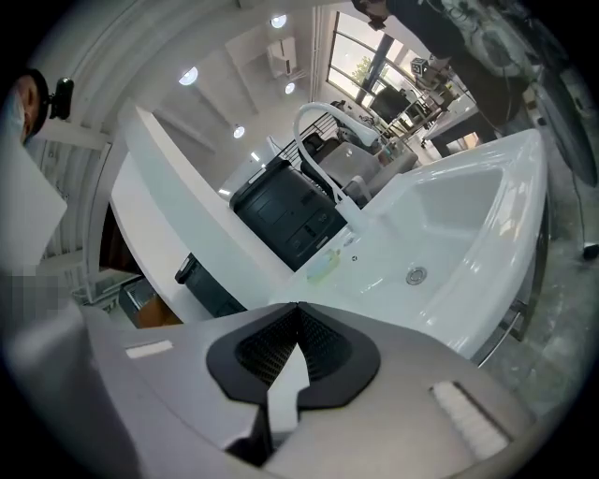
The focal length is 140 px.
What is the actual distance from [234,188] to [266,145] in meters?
2.129

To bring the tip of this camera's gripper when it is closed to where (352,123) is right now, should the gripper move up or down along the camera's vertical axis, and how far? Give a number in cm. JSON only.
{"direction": "up", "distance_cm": 24.1}

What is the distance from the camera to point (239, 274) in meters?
0.541

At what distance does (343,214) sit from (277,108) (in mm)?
6524

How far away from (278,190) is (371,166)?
2.566 feet

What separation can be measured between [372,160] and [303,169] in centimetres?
59.1

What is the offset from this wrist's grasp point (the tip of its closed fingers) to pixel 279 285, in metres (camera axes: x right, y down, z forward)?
(-0.077, 0.149, 0.437)

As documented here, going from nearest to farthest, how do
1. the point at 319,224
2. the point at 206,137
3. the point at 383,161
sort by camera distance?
the point at 319,224
the point at 383,161
the point at 206,137

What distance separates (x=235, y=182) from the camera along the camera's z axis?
5180mm

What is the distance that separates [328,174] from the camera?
1.103 m

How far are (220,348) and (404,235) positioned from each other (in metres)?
0.464

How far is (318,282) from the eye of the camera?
408 mm

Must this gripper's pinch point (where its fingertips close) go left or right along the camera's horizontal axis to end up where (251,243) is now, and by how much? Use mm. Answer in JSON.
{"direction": "left", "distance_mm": 218}

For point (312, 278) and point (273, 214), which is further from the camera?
point (273, 214)

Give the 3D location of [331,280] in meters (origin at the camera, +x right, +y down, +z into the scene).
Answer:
(0.092, 0.132, 0.400)

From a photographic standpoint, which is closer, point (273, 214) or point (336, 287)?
point (336, 287)

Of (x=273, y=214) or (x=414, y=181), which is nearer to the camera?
(x=414, y=181)

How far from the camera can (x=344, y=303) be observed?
37.5cm

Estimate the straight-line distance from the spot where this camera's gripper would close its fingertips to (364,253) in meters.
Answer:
0.339

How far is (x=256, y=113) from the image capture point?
14.674ft

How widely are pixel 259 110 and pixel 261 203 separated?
6.115 metres

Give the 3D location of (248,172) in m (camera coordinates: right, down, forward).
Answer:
(-2.049, -2.477, 5.158)

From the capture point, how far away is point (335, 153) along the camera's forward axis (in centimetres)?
115.4

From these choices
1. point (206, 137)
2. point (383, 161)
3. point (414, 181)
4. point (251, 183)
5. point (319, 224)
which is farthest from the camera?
point (206, 137)

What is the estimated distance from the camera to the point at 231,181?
201.80 inches

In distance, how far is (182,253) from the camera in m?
1.138

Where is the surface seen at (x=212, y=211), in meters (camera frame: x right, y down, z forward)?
(-0.370, -0.099, 0.541)
